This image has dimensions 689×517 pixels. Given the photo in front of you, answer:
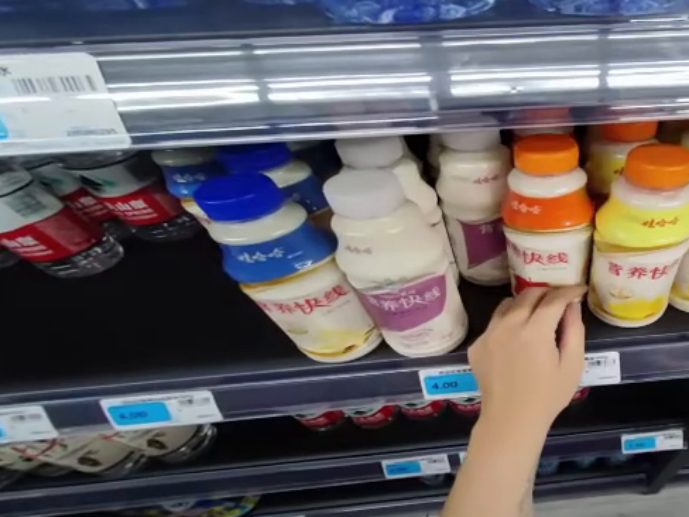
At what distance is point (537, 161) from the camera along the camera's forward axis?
0.247 meters

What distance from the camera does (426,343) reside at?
1.143ft

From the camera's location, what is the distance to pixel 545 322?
290mm

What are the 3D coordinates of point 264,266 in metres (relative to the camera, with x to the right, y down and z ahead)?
(-0.043, 0.006, 0.314)

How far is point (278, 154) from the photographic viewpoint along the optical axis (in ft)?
1.110

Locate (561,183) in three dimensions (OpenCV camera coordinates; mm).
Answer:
(127, -61, 254)

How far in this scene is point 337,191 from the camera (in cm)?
26.2

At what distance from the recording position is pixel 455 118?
0.530 ft

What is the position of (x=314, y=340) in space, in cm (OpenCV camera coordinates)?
(-1.8, 7.8, 36.5)

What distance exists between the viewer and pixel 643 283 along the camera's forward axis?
266mm

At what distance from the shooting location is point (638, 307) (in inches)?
11.52

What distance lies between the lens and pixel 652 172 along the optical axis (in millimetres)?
209
